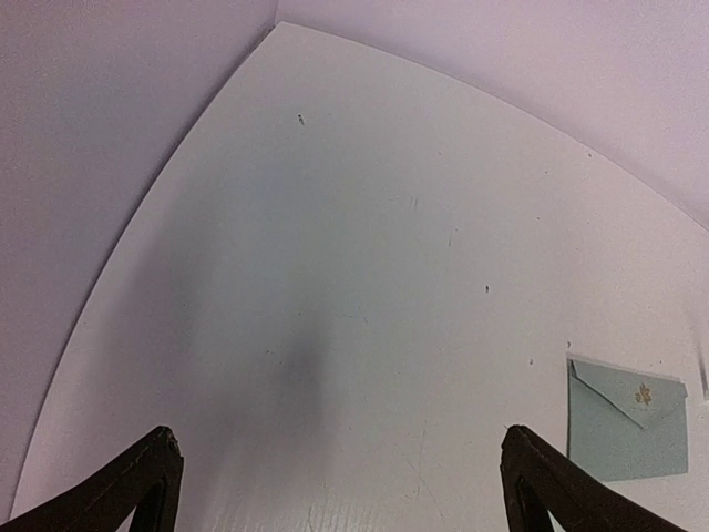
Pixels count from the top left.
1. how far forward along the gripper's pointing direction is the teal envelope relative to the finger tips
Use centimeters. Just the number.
12.3
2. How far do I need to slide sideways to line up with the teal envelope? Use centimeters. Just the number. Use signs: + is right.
27.5
